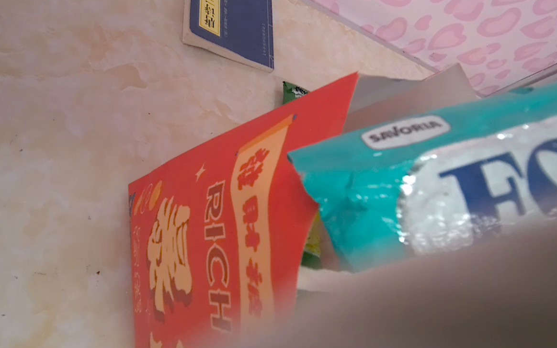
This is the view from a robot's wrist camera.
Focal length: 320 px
Is it the surface at (170, 290) or the surface at (4, 345) that's farther from the camera?
A. the surface at (4, 345) B. the surface at (170, 290)
Answer: A
Is it the surface at (453, 56) or the surface at (107, 138) that's farther from the camera?
A. the surface at (453, 56) B. the surface at (107, 138)
Answer: A
Is it the surface at (234, 96) or the surface at (346, 169) that's farther from the camera?
A. the surface at (234, 96) B. the surface at (346, 169)
Answer: A
At what distance from the camera does the surface at (11, 133) appear?
A. 11.3 inches B. 21.5 inches
Answer: A
Roughly how far is the surface at (346, 169) from the surface at (170, 290) in the actual scene?
A. 6.1 inches B. 3.9 inches
Answer: A
What's the straight distance from the surface at (453, 56) over to the surface at (234, 96)?
A. 6.5 inches B. 12.0 inches C. 3.5 inches D. 22.2 inches
Answer: D
